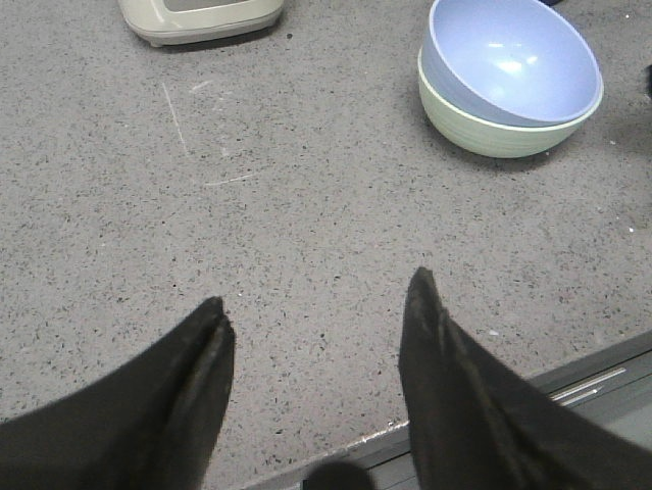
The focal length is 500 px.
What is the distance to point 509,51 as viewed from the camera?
408 millimetres

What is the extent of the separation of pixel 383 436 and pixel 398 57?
33.4 cm

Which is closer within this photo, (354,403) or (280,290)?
(354,403)

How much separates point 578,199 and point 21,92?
1.492 feet

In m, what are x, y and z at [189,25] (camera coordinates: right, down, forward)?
(-0.118, -0.191, 0.428)

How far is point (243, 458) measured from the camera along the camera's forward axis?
0.869 feet

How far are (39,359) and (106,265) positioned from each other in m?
0.067

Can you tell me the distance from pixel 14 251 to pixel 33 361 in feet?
0.274

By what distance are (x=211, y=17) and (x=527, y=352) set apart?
14.30 inches

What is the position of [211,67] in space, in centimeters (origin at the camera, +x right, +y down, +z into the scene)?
(-10.3, -15.9, 44.5)

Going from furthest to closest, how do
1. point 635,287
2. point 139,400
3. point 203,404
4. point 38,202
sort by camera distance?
1. point 38,202
2. point 635,287
3. point 203,404
4. point 139,400

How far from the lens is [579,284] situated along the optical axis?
32.5 centimetres

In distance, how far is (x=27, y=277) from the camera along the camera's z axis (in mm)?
323

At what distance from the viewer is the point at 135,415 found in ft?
0.231

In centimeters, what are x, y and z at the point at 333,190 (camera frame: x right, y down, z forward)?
(0.5, -4.0, 36.7)

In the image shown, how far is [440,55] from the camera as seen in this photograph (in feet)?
1.068

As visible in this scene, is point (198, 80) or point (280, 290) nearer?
point (280, 290)

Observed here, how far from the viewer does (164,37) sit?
1.425 feet

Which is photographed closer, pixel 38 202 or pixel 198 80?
pixel 38 202

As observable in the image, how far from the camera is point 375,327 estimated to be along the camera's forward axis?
1.007 ft

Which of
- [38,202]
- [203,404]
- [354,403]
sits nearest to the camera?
[203,404]

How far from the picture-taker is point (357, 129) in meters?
0.404

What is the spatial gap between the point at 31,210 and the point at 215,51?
216 millimetres
